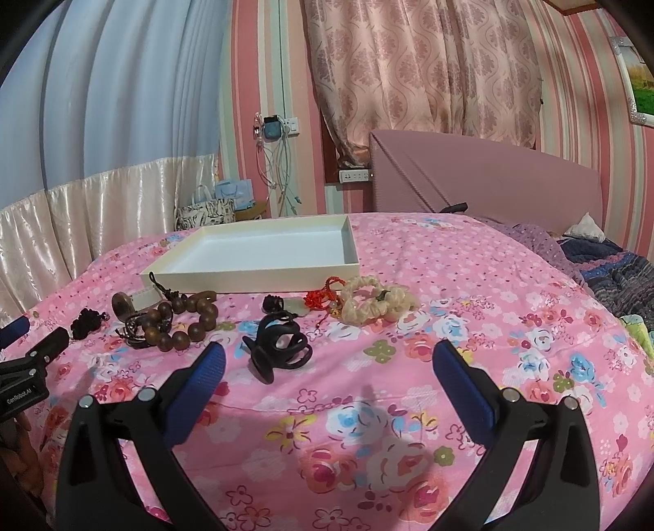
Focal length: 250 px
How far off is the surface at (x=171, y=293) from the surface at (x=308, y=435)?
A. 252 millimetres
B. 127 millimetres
A.
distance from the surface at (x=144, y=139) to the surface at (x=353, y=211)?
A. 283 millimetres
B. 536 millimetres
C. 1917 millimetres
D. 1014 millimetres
D.
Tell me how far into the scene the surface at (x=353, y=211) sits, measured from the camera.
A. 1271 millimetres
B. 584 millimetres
A.
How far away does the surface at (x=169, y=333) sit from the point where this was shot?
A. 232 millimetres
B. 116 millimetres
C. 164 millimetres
A.
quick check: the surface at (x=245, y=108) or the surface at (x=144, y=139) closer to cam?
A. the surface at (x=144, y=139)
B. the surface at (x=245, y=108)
A.
